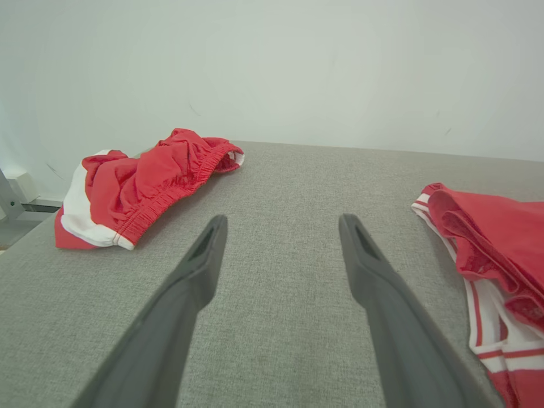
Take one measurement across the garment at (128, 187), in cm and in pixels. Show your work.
Actual size ≈ 21.0 cm
Edge pixels: (56, 243), (197, 135)
Size in the image = √((197 − 56)² + (243 − 135)²) = 178 px
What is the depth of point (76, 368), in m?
0.177
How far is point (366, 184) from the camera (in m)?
0.339
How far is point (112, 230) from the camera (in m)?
0.240
